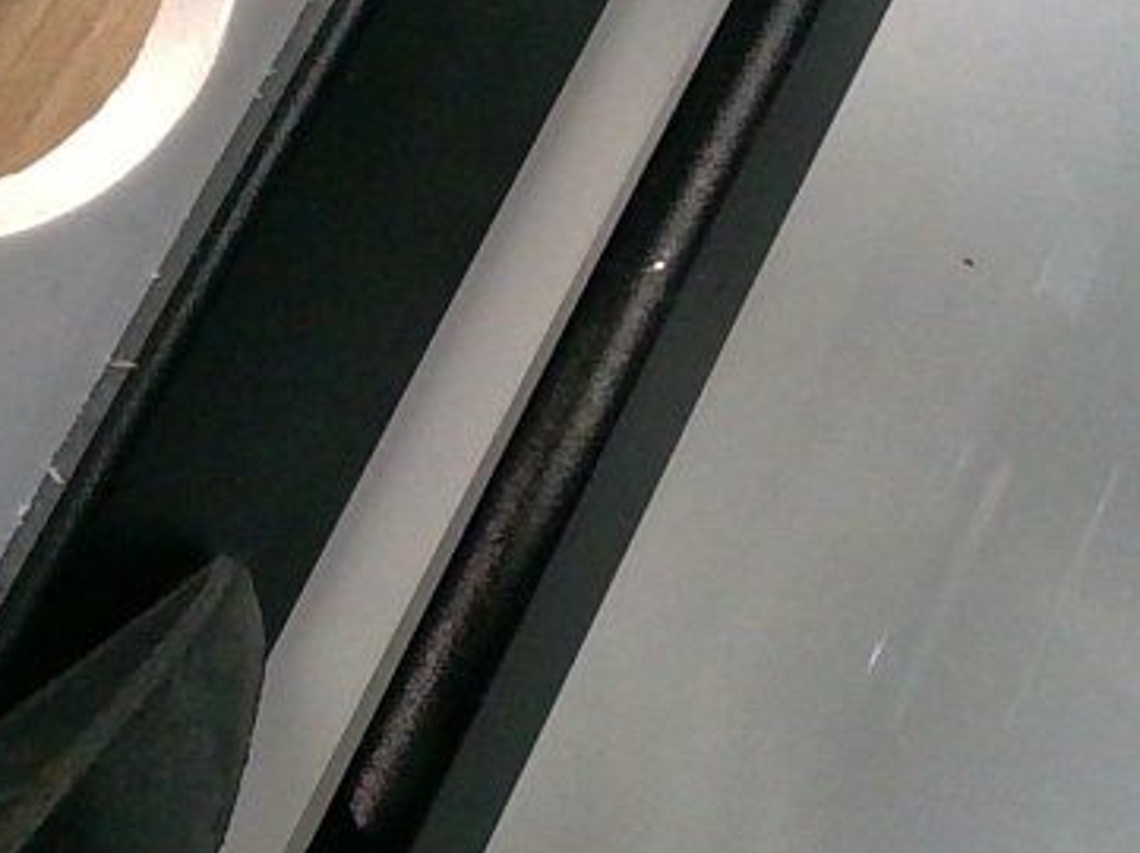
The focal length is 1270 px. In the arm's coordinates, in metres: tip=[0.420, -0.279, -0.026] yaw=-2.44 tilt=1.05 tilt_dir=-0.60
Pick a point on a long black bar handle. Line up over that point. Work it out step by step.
Long black bar handle: at (645, 263)
Going straight down, the gripper lands at: (999, 818)
Offset right in the picture ~ -0.002 m
Offset up in the picture ~ 0.024 m
Picture right, in the arm's axes = (cos(yaw), sin(yaw)) = (cos(-2.44), sin(-2.44)) = (-0.764, -0.645)
Picture up, in the arm's axes = (-sin(yaw), cos(yaw)) = (0.645, -0.764)
Move = offset right * picture right + offset up * picture up = -0.002 * (-0.764, -0.645) + 0.024 * (0.645, -0.764) = (0.017, -0.017) m
Target = tip + move = (0.420, -0.279) + (0.017, -0.017) = (0.437, -0.296) m
Distance to move = sqrt(0.017**2 + (-0.017)**2) = 0.024 m
Lined up already (within 0.02 m)? 0.024 >= 0.02, so no
